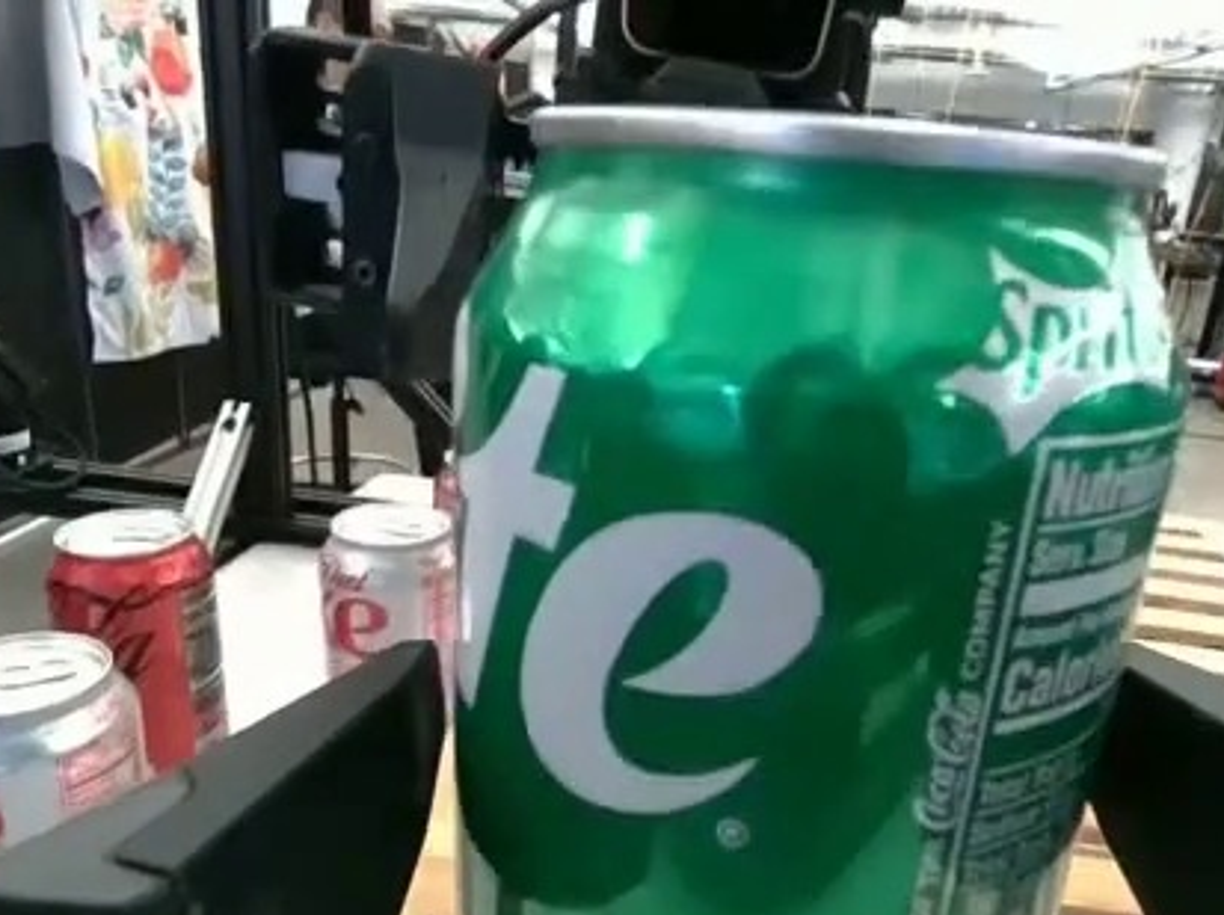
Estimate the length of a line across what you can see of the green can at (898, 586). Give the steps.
True size ≈ 5.5 cm
Opposite edges: (463, 586), (1136, 586)
Apparent size = 1136 - 463 = 673 px
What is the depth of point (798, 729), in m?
0.072
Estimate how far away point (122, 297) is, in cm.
313.4
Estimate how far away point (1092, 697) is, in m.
0.080
